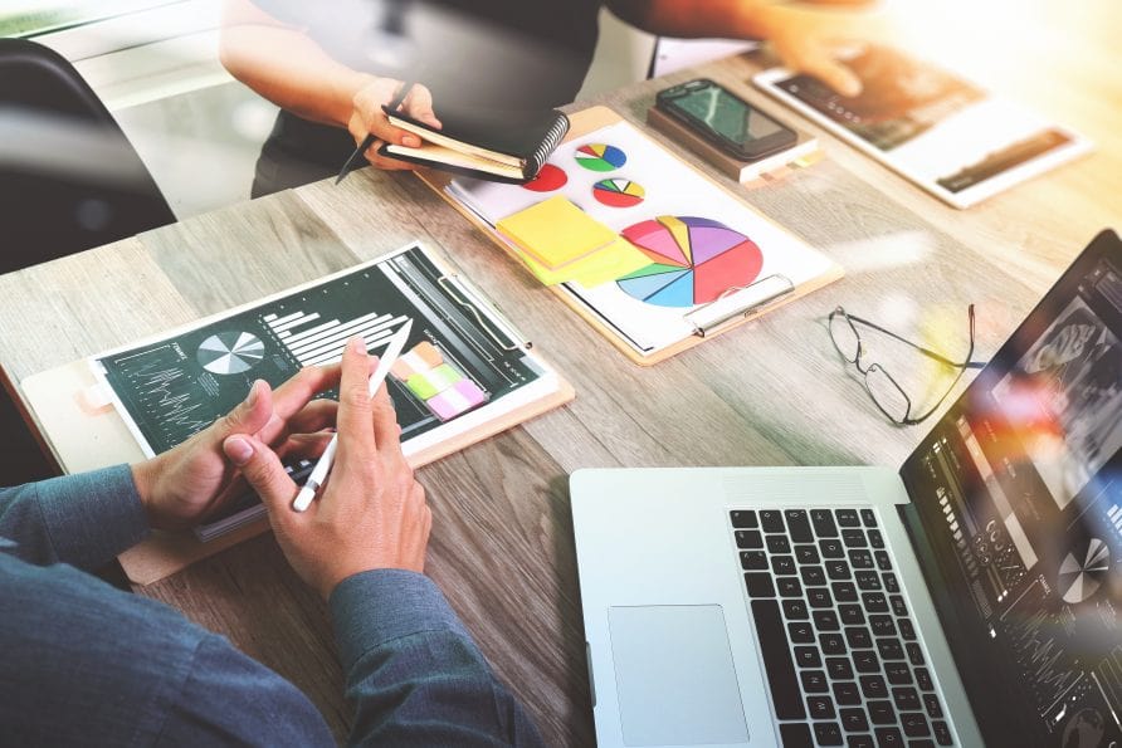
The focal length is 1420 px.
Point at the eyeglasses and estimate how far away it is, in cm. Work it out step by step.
Location: (882, 377)
Edges: (830, 337), (949, 394)
Span in the image = √((949 - 830)² + (394 - 337)²) = 132 px
Real span ≈ 8.1 cm
Depth = focal length × real span / span in the image = 1420 × 8.1 / 132 = 87.1 cm
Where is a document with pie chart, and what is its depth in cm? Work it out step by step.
Location: (666, 233)
Edges: (454, 180), (794, 297)
Span in the image = √((794 - 454)² + (297 - 180)²) = 360 px
Real span ≈ 24.0 cm
Depth = focal length × real span / span in the image = 1420 × 24.0 / 360 = 94.7 cm
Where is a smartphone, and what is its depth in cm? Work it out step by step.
Location: (726, 120)
Edges: (660, 91), (789, 147)
Span in the image = √((789 - 660)² + (147 - 91)²) = 141 px
Real span ≈ 10.3 cm
Depth = focal length × real span / span in the image = 1420 × 10.3 / 141 = 103.7 cm
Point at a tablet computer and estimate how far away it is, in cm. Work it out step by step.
Location: (930, 126)
Edges: (756, 76), (1086, 151)
Span in the image = √((1086 - 756)² + (151 - 76)²) = 338 px
Real span ≈ 25.8 cm
Depth = focal length × real span / span in the image = 1420 × 25.8 / 338 = 108.4 cm
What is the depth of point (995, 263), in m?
0.967
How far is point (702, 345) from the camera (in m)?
0.896
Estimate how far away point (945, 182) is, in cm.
102.3
